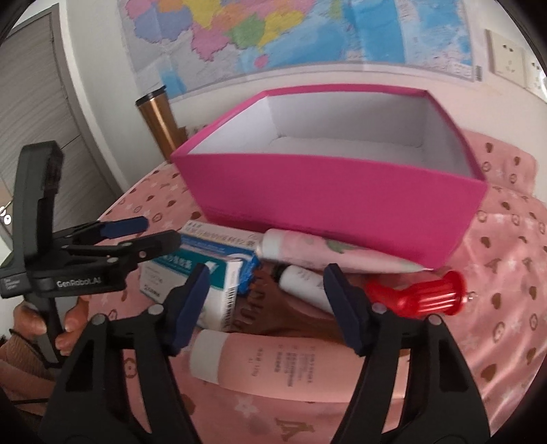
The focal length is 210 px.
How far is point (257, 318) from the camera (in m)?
0.158
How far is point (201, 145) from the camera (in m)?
0.250
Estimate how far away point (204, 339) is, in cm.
13.1
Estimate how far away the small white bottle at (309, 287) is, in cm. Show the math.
Real span ≈ 2.5 cm
Edges: (303, 301), (317, 273)
Span in the image = √((317 - 303)² + (301 - 273)²) = 31 px
Distance from the camera = focal length × real span / span in the image = 210 × 2.5 / 31 = 16.9 cm
